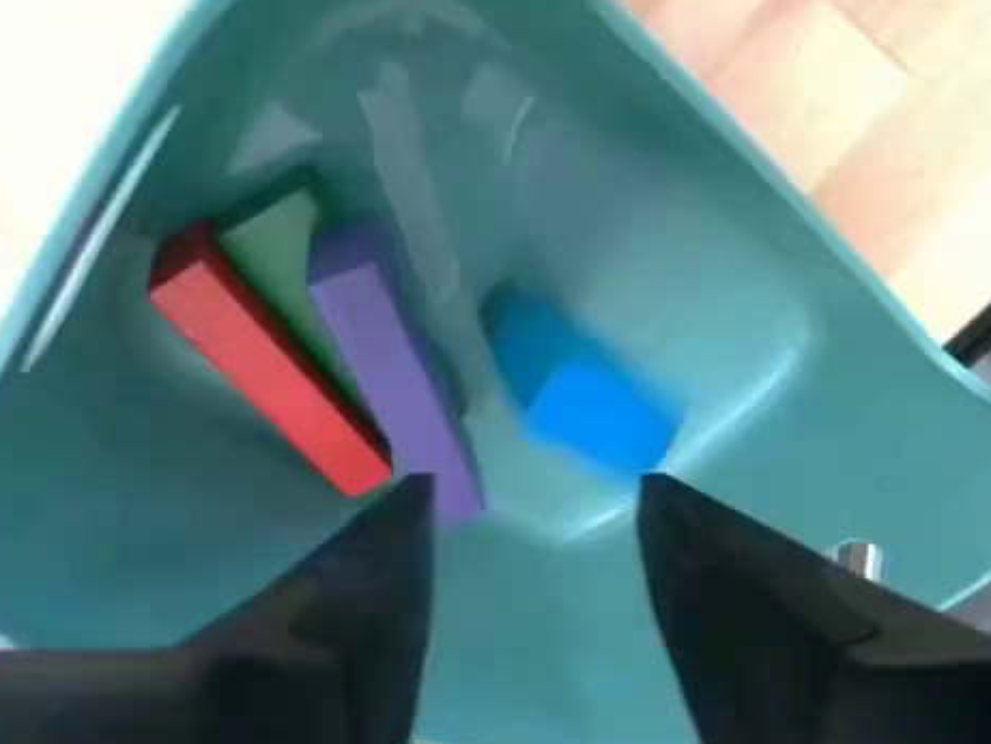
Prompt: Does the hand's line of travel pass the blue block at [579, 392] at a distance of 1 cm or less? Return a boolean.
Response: false

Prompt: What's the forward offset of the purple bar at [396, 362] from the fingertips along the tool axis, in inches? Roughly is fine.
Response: roughly 2 in

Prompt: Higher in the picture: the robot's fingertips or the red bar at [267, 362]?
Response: the red bar at [267, 362]

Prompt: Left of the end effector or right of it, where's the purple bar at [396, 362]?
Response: left

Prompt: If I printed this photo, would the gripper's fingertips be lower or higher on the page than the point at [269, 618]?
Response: higher

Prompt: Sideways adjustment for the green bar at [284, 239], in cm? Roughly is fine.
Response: left: 5 cm

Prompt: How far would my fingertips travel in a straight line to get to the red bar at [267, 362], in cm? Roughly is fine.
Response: roughly 8 cm

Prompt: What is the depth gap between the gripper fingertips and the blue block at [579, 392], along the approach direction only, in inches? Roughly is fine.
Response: roughly 3 in

